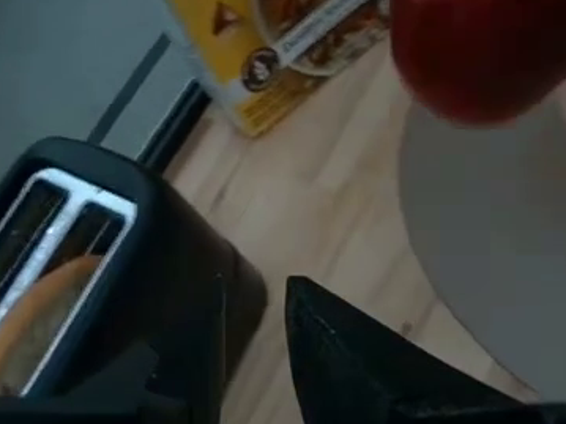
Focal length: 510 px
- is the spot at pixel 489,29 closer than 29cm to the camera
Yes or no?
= Yes.
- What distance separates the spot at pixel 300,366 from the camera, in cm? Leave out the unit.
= 9.5
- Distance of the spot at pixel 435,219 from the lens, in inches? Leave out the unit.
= 14.5
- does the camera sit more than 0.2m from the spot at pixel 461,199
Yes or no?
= Yes.
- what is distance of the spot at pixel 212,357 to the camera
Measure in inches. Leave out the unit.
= 3.0
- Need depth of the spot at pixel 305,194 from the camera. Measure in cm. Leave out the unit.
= 40.7
